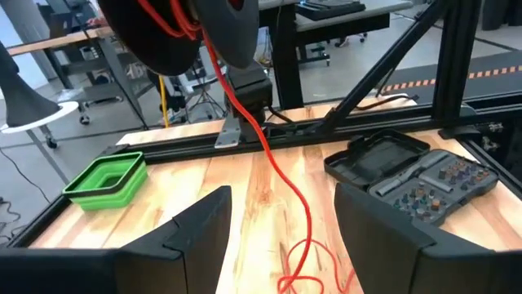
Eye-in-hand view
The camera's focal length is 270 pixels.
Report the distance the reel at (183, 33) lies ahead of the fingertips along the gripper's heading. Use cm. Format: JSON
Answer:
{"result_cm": 2.0}
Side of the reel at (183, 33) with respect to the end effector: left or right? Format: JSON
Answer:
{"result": "left"}
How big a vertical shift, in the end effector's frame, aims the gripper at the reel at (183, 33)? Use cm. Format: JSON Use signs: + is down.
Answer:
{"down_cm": -6.3}
